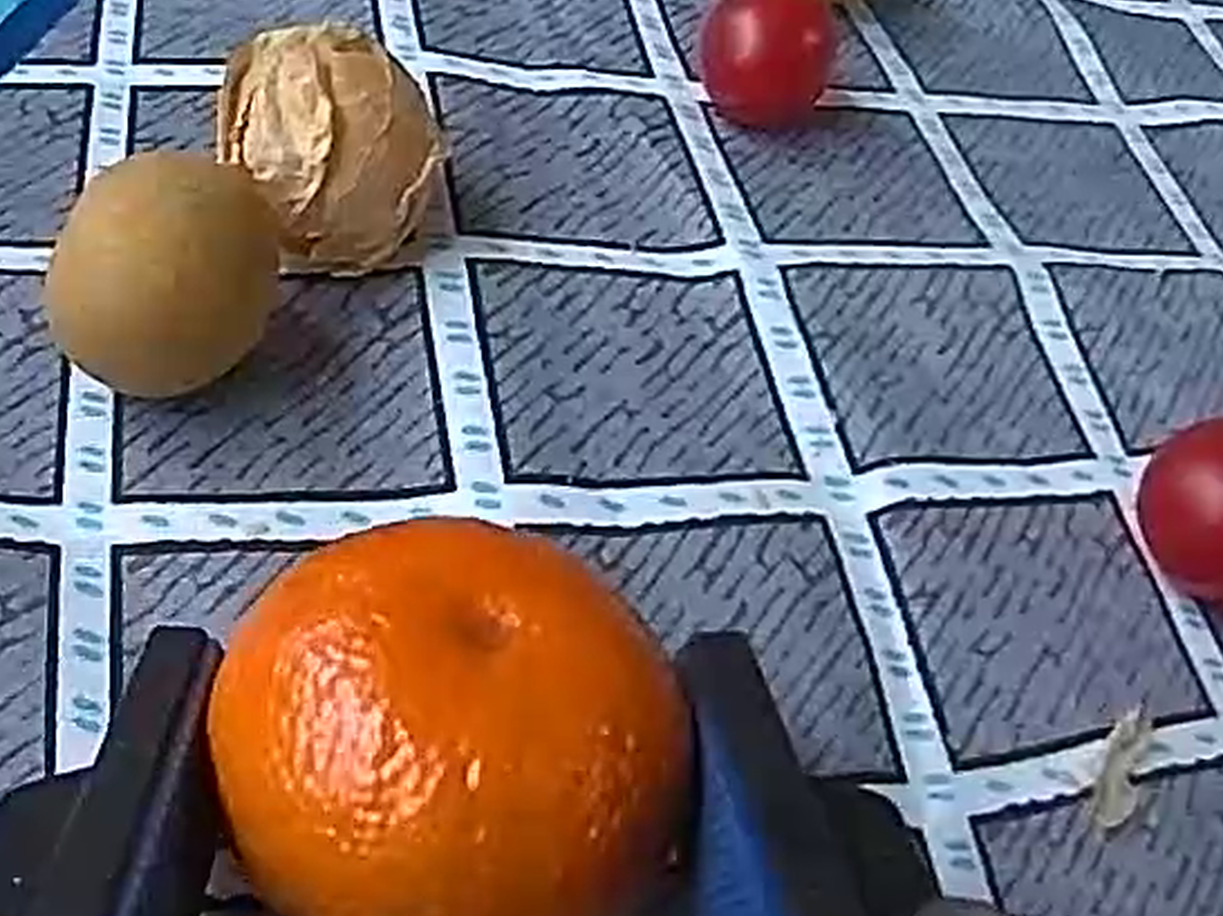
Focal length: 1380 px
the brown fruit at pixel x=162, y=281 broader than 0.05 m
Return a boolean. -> false
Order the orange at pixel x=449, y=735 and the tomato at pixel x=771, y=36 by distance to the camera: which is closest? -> the orange
